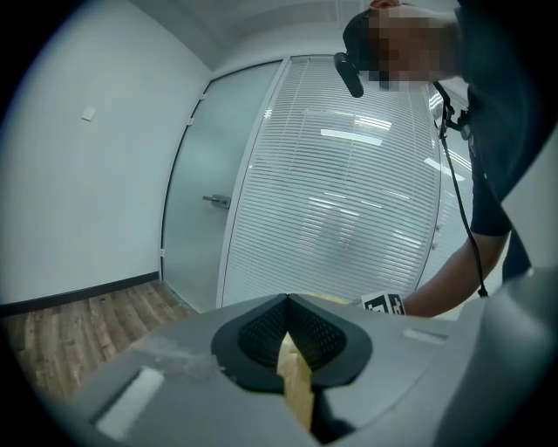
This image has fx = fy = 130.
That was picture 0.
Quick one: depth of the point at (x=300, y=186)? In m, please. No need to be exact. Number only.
0.67

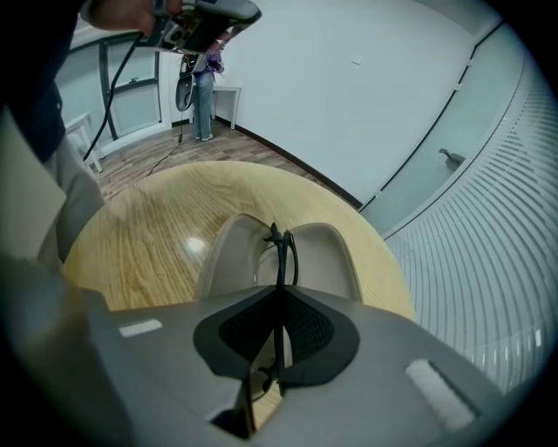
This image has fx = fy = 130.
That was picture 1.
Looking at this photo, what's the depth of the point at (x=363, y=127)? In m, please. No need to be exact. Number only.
1.00

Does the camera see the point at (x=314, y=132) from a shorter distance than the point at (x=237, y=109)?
yes

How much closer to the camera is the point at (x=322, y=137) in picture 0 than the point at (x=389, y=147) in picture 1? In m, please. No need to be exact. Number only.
0.31

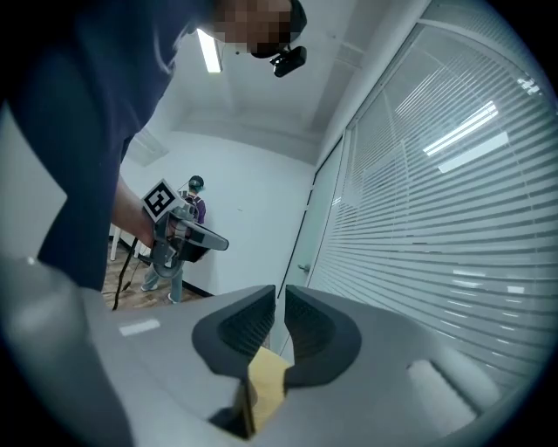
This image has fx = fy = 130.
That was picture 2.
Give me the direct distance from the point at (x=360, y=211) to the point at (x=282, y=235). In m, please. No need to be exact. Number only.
1.28

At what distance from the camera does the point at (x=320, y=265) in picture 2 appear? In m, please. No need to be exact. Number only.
0.79

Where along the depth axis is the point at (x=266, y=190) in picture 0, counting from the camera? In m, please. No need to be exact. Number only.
0.71

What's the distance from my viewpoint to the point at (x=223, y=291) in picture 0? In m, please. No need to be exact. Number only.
0.80

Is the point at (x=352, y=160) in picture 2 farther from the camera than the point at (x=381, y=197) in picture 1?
no

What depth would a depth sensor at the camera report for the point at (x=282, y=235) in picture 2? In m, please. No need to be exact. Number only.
1.80

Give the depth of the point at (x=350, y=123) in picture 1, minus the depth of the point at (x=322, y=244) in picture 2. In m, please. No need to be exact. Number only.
0.18

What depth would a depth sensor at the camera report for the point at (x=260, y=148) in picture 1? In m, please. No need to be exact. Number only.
1.70

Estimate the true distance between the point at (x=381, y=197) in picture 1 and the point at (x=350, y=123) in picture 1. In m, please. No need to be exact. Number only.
0.80

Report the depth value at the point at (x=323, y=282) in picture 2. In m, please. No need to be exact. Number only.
0.68

